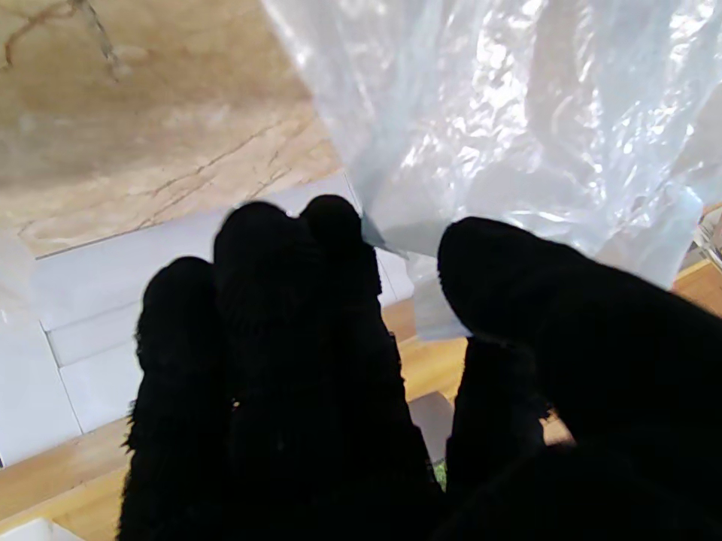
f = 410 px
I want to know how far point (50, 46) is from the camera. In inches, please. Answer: The scene depth at point (50, 46) is 5.3 inches.
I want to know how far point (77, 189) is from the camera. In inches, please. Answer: The scene depth at point (77, 189) is 8.6 inches.
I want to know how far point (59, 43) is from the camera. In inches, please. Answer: The scene depth at point (59, 43) is 5.3 inches.
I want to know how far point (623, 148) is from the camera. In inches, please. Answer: The scene depth at point (623, 148) is 5.6 inches.
